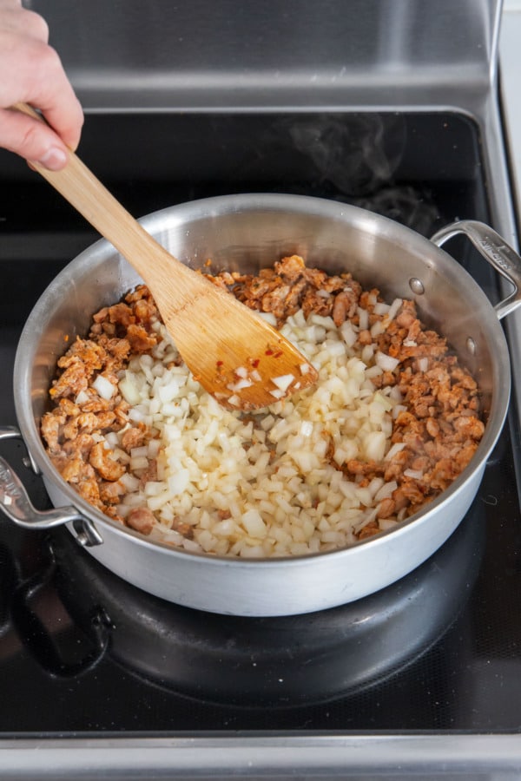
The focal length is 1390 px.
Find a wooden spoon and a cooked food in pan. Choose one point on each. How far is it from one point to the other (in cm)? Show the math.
Wooden spoon: pixel (189, 304), depth: about 83.8 cm
Cooked food in pan: pixel (271, 449), depth: about 84.4 cm
Difference across the image: about 10.1 cm
Depth difference = 84.4 - 83.8 = 0.6 cm
Total distance = sqrt(difference across the image^2 + depth difference^2) = sqrt(10.1^2 + 0.6^2) = 10.1 cm
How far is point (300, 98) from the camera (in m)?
1.019
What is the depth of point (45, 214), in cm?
96.2
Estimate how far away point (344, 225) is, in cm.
87.7
